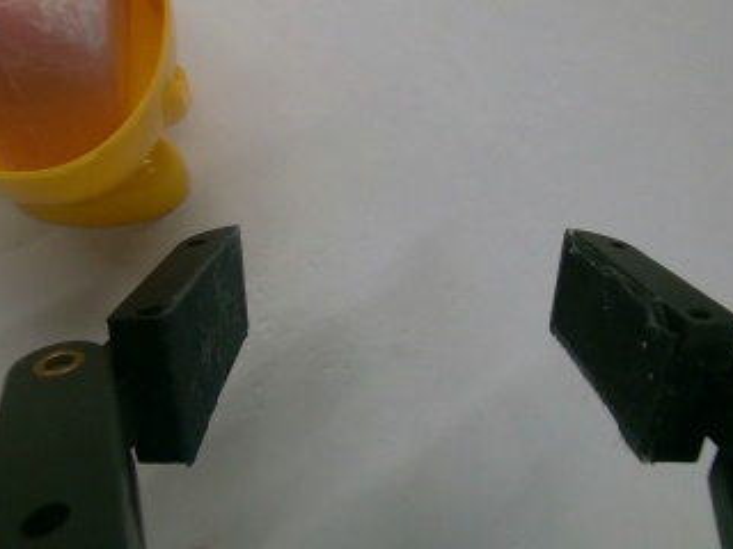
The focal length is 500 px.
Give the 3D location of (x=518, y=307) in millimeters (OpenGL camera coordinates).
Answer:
(48, -11, -158)

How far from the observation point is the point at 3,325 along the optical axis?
5.28 inches

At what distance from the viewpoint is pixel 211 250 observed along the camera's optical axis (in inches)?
3.74

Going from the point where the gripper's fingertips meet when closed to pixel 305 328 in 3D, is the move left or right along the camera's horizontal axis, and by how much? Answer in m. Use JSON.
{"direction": "left", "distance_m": 0.023}

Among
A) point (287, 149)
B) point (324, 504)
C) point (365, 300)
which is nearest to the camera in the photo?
point (324, 504)

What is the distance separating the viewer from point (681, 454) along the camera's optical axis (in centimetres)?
7.9

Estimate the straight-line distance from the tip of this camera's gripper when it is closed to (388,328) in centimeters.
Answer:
4.5

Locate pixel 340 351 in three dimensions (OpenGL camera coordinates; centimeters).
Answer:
(-0.8, -2.2, -14.3)

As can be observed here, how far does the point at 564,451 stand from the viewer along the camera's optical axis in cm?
13.9

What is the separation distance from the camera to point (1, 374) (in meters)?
0.128

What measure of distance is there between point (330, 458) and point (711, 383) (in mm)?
88

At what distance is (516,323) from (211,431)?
94 millimetres

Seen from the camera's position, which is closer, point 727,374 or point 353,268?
point 727,374

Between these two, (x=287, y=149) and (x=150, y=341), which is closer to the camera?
(x=150, y=341)

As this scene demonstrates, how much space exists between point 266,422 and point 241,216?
0.065m

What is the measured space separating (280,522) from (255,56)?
161mm

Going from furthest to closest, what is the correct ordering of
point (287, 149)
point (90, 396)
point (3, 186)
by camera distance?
point (287, 149)
point (3, 186)
point (90, 396)

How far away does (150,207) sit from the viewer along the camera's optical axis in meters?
0.148

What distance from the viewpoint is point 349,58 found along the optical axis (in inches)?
7.75

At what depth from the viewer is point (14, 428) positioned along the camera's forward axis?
6.1 centimetres

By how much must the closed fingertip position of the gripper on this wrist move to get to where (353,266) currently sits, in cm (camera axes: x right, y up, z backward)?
(-0.9, -0.2, -4.8)

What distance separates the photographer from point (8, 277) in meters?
0.140

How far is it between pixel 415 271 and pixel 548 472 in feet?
0.227

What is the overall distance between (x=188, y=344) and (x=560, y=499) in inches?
4.27

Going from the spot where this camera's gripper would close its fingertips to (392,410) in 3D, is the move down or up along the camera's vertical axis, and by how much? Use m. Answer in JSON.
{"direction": "down", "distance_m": 0.042}

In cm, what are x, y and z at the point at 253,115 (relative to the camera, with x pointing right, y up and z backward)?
(-4.0, 5.6, -17.6)
